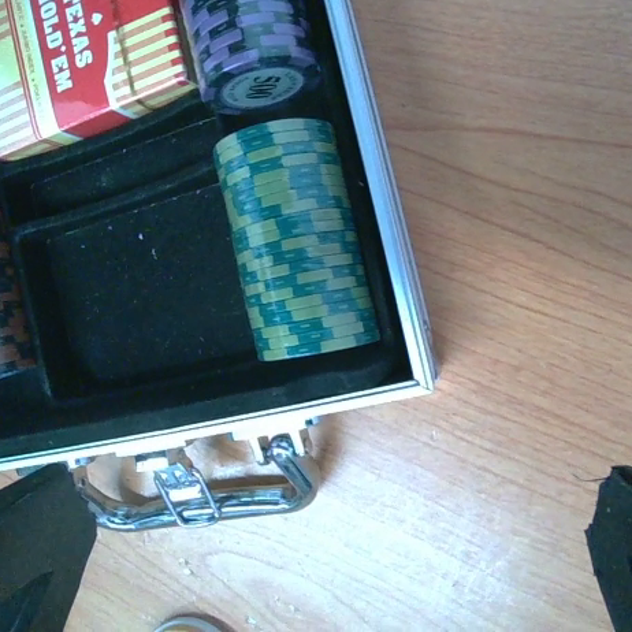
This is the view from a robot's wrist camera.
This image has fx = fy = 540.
Would the metal handle at <214, 505> appear on the left or right if this photo were shown unmirrored? -> Left.
If the gripper moved a little to the left in this view, would it get closer to the metal handle at <214, 505>? -> Yes.
Would the red-and-yellow card box at <77, 56> get closer to the centre if the camera's view shifted left? -> Yes.
